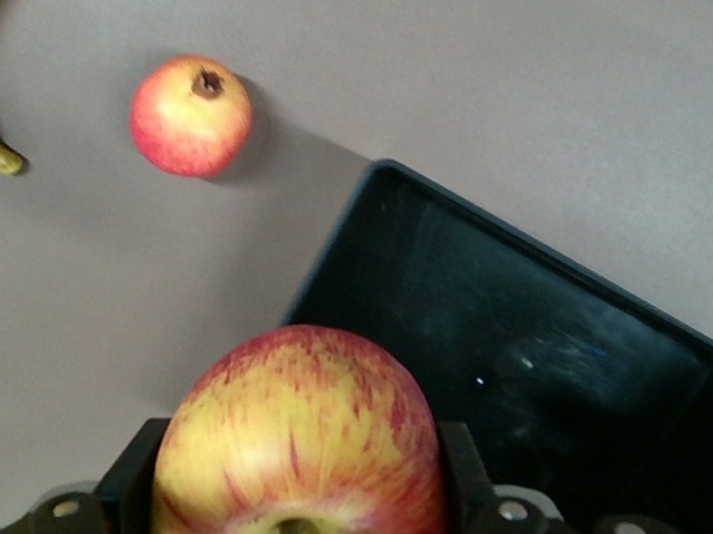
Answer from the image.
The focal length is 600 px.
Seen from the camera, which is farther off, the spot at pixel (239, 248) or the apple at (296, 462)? the spot at pixel (239, 248)
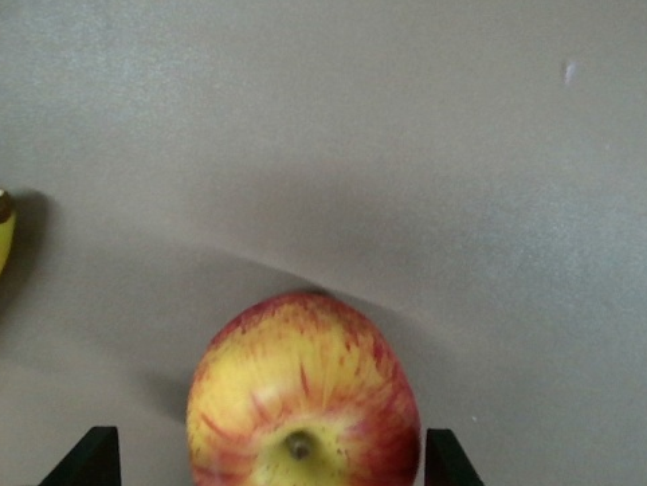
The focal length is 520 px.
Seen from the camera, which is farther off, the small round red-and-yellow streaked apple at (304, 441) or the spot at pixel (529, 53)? the spot at pixel (529, 53)
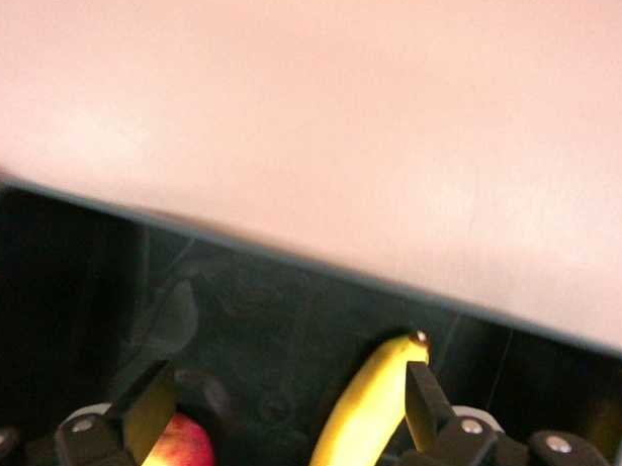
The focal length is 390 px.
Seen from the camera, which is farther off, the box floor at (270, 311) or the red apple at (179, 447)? the box floor
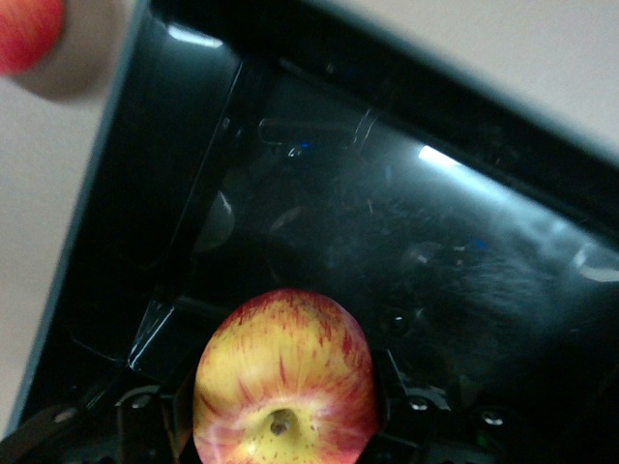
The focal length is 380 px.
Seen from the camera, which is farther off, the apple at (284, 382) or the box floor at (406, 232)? the box floor
